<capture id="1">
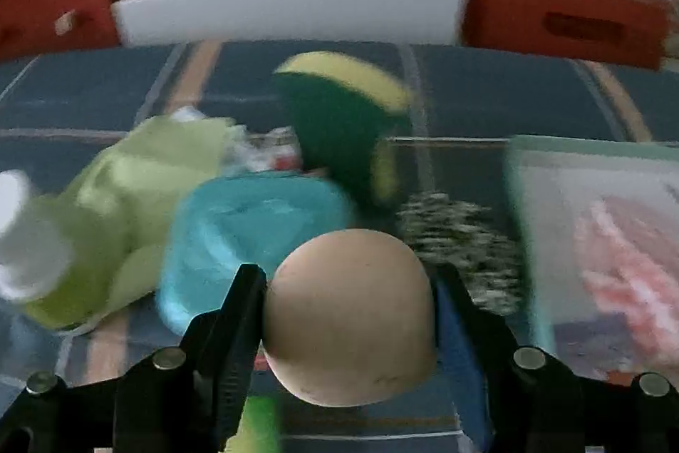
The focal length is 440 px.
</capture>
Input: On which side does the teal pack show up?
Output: left
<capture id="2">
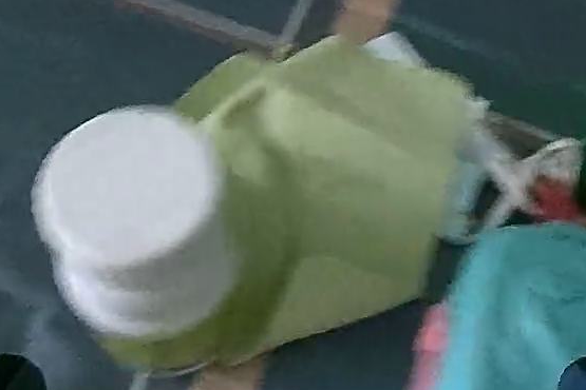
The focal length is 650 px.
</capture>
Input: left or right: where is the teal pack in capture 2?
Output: right
